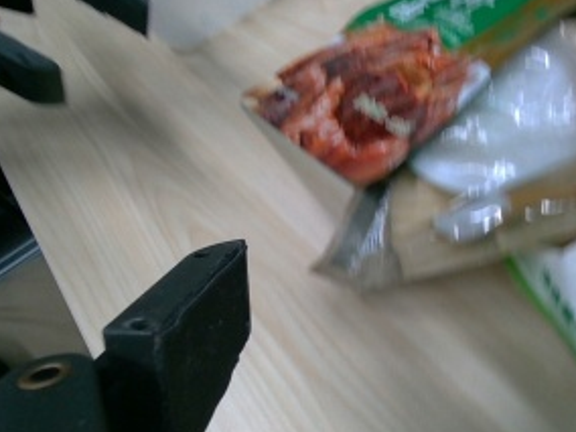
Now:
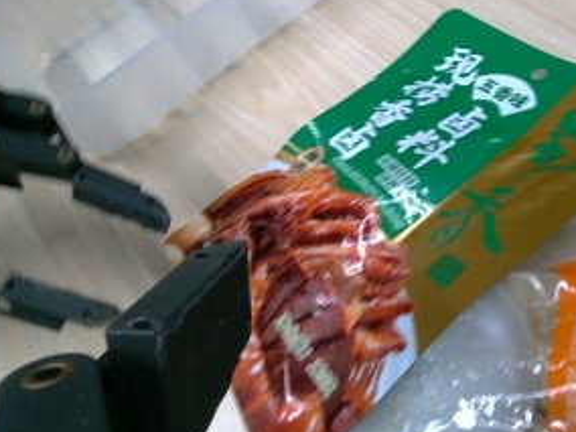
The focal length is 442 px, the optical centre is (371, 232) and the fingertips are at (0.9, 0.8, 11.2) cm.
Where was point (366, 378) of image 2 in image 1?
[444, 104]
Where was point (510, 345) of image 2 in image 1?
[570, 78]
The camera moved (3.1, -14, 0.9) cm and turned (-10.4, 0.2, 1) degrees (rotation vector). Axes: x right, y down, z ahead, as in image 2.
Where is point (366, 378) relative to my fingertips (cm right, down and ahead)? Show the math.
In image 1: (444, 104)
Lens distortion: small
With the camera's turn undone = (444, 104) rotated by (10.4, -0.2, -1) degrees = (445, 10)
Parallax in y = 10 - 378 = -368 px
Pixels from centre = 10 - 232 = -222 px
Depth = (focal length * move down - pixels from centre * move ahead) / parallax = (442 * (-14) - (-222) * 0.9) / (-368) = (-6188 - (-199.8)) / (-368) = -5988.2 / (-368) = 16.3 cm
Right of the camera = (x - centre x) * depth / focal length = (366 - 371) * 16.3 / 442 = -0.2 cm
Down from the camera = (y - centre y) * depth / focal length = (378 - 232) * 16.3 / 442 = 5.4 cm
Offset = (right, down, depth) - fingertips = (-0.2, 5.4, 16.3) - (0.9, 0.8, 11.2) = (-1.1, 4.6, 5.1) cm
Between the fingers? no
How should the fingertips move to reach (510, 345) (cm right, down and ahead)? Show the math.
In image 1: (570, 78)
Lens distortion: small
With the camera's turn undone = (570, 78) rotated by (10.4, -0.2, -1) degrees = (582, -23)
Parallax in y = -23 - 345 = -368 px
Pixels from centre = -23 - 232 = -255 px
Depth = (focal length * move down - pixels from centre * move ahead) / parallax = (442 * (-14) - (-255) * 0.9) / (-368) = (-6188 - (-229.5)) / (-368) = -5958.5 / (-368) = 16.2 cm
Right of the camera = (x - centre x) * depth / focal length = (510 - 371) * 16.2 / 442 = 5.1 cm
Down from the camera = (y - centre y) * depth / focal length = (345 - 232) * 16.2 / 442 = 4.1 cm
Offset = (right, down, depth) - fingertips = (5.1, 4.1, 16.2) - (0.9, 0.8, 11.2) = (4.2, 3.3, 5.0) cm
Between the fingers? no
